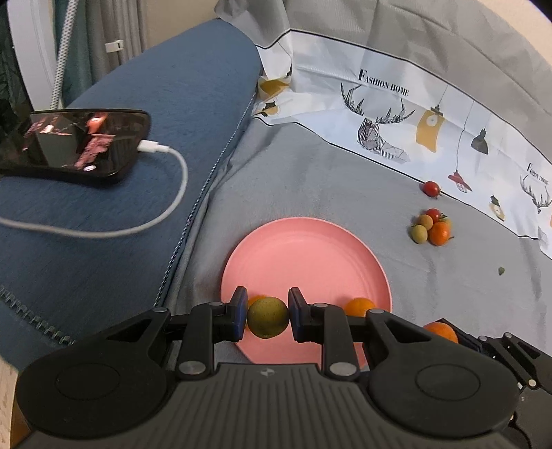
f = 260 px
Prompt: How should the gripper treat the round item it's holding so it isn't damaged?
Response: Keep a light, steady grip and lower it gently before opening the fingers, since it could bruise or roll away.

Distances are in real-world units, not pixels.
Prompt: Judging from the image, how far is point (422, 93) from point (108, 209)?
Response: A string stretched from point (422, 93) to point (108, 209) would measure 62.7 cm.

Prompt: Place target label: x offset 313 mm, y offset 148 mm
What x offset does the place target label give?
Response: The label gives an x offset of 313 mm.

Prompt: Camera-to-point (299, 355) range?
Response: Point (299, 355) is at a depth of 24.9 cm.

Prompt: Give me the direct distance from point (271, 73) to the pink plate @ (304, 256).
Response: A string stretched from point (271, 73) to the pink plate @ (304, 256) would measure 35.0 cm.

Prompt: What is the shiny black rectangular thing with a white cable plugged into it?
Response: It looks like a smartphone lying with its glossy screen reflecting the room.

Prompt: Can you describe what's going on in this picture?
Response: A black two-fingered gripper is holding a small greenish-yellow round fruit or tomato above a pink plate on a grey sheet. A few more small red, orange and green round items lie on the sheet, near a white strip of fabric printed with deer. On the left, a phone with a white cable plugged in rests on a dark blue padded surface.

